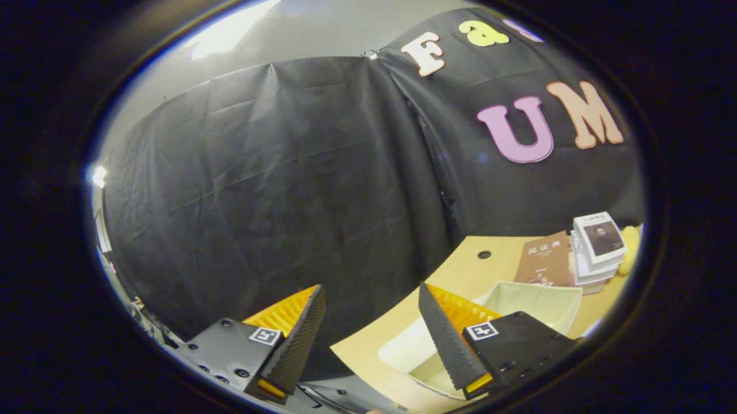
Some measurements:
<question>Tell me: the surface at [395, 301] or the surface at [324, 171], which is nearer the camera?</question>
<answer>surface at [324, 171]</answer>
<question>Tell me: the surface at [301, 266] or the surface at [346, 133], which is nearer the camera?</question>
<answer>surface at [301, 266]</answer>
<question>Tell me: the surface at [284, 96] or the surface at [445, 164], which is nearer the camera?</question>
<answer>surface at [284, 96]</answer>
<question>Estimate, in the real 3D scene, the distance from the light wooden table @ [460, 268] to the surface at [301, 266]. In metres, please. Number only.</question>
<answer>0.600</answer>
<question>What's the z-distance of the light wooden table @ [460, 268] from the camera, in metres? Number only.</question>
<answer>0.647</answer>
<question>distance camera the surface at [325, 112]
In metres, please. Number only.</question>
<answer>0.709</answer>
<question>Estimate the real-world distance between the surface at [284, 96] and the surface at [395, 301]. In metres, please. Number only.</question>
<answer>1.218</answer>
